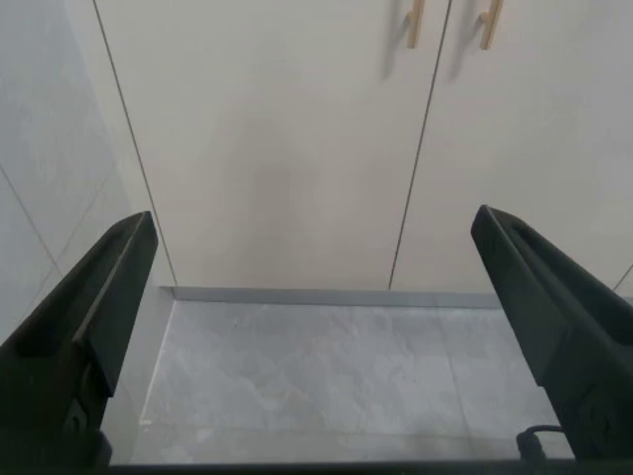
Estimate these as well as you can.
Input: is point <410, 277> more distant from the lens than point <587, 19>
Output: yes
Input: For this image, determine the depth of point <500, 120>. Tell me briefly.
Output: 56.9cm or so.
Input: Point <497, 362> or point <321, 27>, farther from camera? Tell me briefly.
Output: Probably point <497, 362>.
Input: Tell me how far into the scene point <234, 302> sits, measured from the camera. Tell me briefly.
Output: Estimated at 88.5cm.
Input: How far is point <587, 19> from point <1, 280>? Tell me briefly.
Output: Around 66.0cm, point to point.
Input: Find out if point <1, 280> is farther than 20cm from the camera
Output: yes
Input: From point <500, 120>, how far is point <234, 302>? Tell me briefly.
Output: About 59.0cm.
